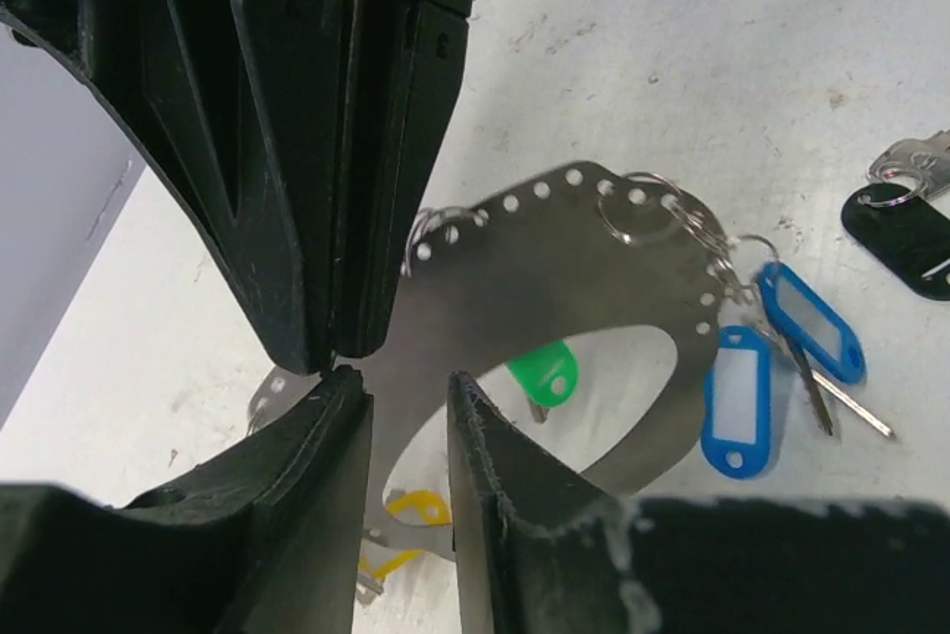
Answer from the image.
**If a plan requires the black tag at pixel (918,242) to be right of the gripper in the camera view, is that requirement met?**
Yes.

**Would shifting the gripper slightly rightward, as seen by the camera, bring it nearer to the black tag at pixel (918,242)?**
Yes.

